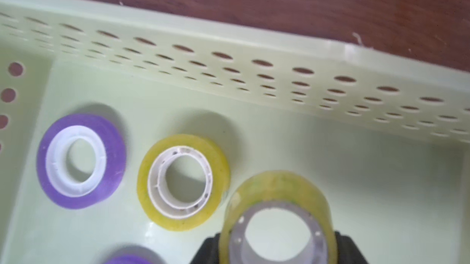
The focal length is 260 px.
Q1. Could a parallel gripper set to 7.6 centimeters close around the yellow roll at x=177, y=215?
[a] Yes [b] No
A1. [a]

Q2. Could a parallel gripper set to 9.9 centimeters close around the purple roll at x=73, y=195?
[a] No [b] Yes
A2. [b]

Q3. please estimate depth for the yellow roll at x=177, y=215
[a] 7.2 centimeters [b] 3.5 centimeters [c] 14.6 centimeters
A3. [c]

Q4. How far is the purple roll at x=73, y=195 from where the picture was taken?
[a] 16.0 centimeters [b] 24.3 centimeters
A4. [a]

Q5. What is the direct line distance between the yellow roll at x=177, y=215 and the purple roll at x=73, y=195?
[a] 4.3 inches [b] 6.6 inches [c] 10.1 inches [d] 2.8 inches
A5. [d]

